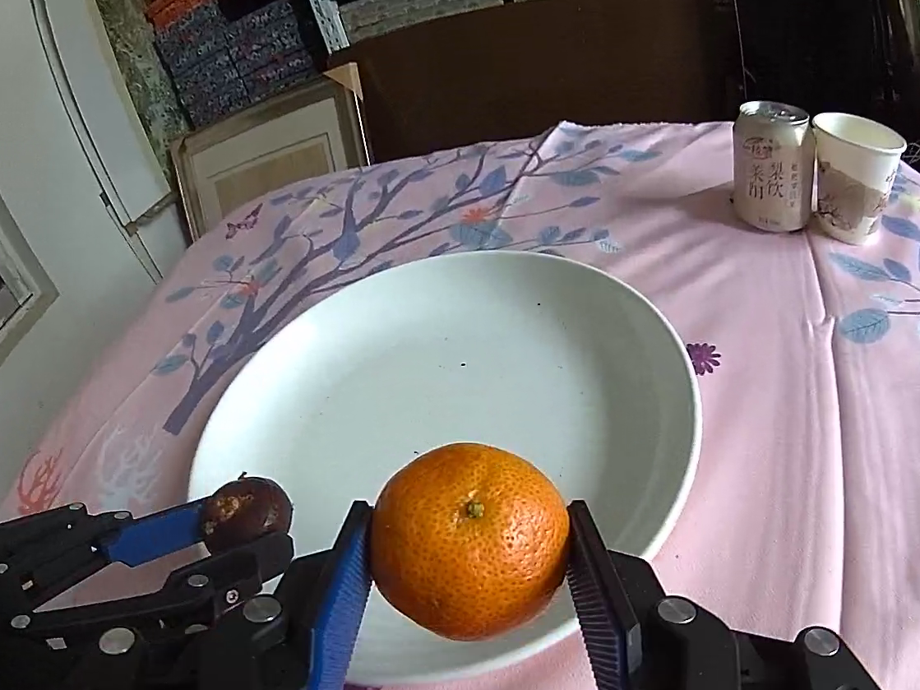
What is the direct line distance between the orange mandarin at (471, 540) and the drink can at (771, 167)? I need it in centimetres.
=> 33.4
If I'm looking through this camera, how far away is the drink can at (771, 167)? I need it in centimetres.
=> 28.3
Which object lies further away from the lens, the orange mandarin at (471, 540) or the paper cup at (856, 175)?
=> paper cup
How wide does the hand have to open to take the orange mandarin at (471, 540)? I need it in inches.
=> 1.6
